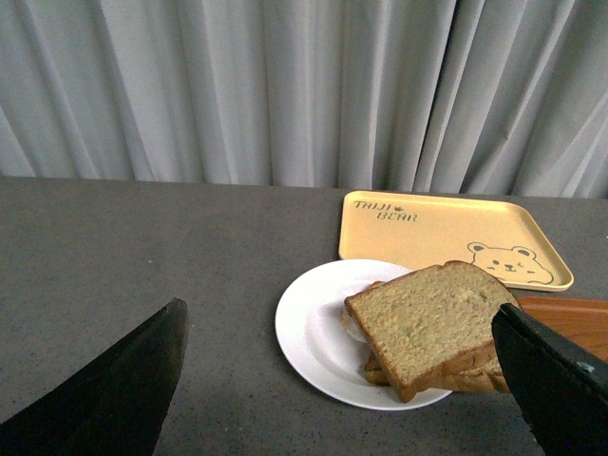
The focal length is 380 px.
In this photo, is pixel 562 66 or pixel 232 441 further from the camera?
pixel 562 66

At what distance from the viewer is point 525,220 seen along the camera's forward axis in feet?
2.021

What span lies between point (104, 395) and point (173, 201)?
0.655 meters

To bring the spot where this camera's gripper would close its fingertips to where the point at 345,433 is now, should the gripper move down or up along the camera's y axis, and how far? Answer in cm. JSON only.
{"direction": "down", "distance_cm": 14.8}

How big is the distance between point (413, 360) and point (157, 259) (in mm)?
373

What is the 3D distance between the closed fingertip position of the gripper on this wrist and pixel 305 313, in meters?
0.325

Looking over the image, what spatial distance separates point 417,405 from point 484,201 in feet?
1.451

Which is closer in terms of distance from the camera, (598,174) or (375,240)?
(375,240)

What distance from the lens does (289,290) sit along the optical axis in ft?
1.418

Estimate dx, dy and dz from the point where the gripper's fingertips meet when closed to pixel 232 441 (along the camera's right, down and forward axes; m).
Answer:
(-0.068, 0.152, 0.212)

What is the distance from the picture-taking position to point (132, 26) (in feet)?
1.901

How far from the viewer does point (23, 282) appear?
0.490 m

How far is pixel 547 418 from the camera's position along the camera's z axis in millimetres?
80

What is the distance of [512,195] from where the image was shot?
73.4 cm

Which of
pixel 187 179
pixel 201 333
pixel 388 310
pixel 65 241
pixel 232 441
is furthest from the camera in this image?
pixel 187 179

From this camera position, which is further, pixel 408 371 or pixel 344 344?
pixel 344 344

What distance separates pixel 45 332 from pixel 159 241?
0.196 m

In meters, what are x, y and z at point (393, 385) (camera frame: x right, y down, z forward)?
(0.076, 0.128, 0.318)

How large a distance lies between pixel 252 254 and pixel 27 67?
512 mm

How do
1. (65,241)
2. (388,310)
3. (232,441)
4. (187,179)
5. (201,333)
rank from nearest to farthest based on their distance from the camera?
1. (232,441)
2. (388,310)
3. (201,333)
4. (65,241)
5. (187,179)

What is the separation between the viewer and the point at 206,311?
1.459 ft

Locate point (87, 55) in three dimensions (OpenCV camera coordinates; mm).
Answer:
(-359, -297, 625)

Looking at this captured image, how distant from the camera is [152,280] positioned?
49.2 cm

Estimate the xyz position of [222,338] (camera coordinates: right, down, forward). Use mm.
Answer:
(-87, 113, 406)

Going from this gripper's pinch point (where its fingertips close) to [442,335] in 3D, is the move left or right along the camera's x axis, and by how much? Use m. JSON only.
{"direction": "right", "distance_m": 0.115}

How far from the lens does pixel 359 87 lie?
61.5 centimetres

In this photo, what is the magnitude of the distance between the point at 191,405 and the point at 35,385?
15.6cm
